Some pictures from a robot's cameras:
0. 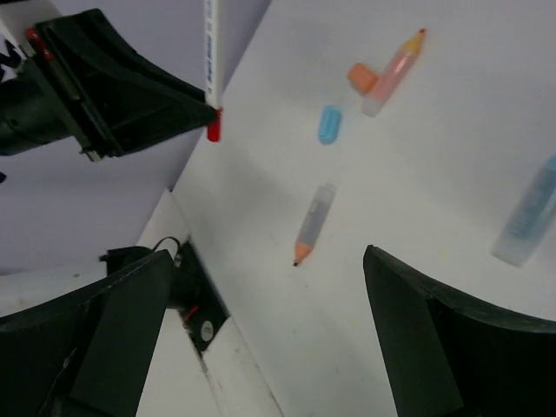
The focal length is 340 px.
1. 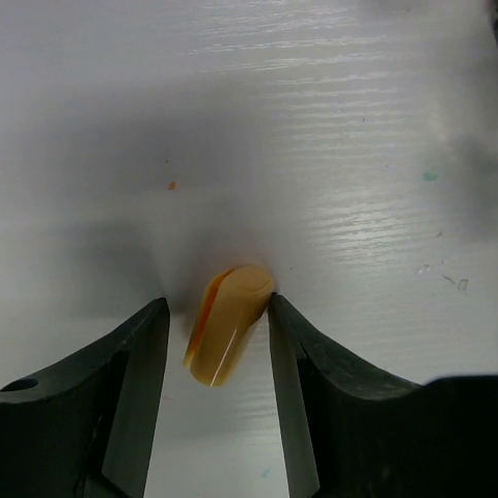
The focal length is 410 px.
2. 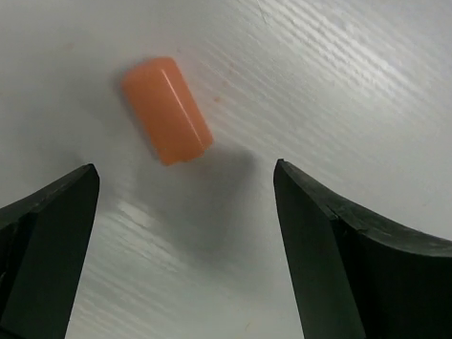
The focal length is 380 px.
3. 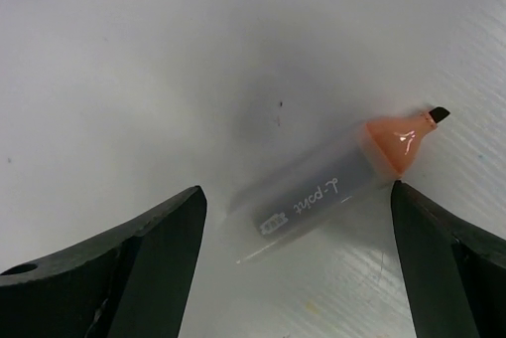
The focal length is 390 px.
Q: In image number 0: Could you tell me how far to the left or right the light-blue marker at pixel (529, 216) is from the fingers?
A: Approximately 190 mm to the right.
